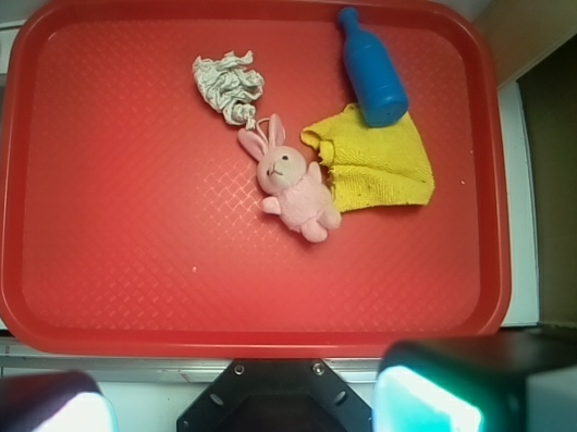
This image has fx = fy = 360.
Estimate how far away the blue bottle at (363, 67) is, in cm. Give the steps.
Actual span ≈ 3.3 cm
Edge pixels: (348, 73), (389, 58)
Span in the image = √((389 - 348)² + (73 - 58)²) = 44 px
Depth = focal length × actual span / span in the image = 360 × 3.3 / 44 = 27.0 cm
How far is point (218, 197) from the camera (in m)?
0.286
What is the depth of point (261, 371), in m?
0.266
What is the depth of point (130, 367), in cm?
27.9
